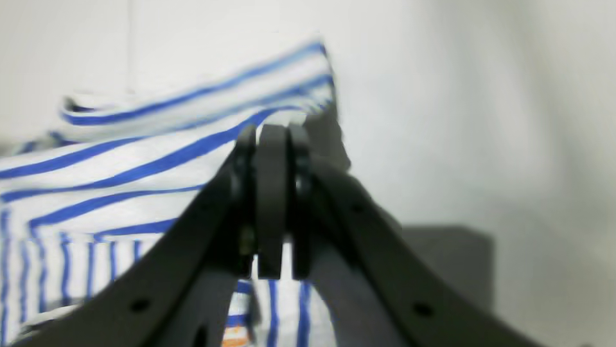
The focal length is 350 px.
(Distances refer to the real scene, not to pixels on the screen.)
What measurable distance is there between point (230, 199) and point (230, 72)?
135 millimetres

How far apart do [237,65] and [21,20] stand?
179mm

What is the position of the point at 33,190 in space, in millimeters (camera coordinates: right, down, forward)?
(-177, 11, 212)

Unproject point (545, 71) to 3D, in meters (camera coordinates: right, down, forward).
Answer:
(0.110, -0.048, 0.174)

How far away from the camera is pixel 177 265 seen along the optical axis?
64mm

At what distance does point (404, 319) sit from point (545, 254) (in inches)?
5.93

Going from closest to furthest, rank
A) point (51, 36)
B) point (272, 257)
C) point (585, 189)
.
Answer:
1. point (272, 257)
2. point (585, 189)
3. point (51, 36)

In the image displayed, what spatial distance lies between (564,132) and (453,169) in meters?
0.049

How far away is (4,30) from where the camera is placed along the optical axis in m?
0.244

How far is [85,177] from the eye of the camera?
0.204 meters

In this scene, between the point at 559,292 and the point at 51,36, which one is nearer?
the point at 559,292

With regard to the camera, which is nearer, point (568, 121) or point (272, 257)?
point (272, 257)

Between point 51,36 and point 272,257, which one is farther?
point 51,36

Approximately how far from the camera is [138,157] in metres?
0.198

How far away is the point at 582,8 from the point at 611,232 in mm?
103

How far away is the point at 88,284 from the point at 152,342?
7.98 inches

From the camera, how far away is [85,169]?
204 mm

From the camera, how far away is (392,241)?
75mm

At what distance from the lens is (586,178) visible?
16.8 cm

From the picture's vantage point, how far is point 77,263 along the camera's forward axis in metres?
0.210

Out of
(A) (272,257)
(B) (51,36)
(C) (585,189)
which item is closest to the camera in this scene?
(A) (272,257)

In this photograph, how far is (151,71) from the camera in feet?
0.712

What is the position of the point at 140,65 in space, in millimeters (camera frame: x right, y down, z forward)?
(-107, -69, 219)
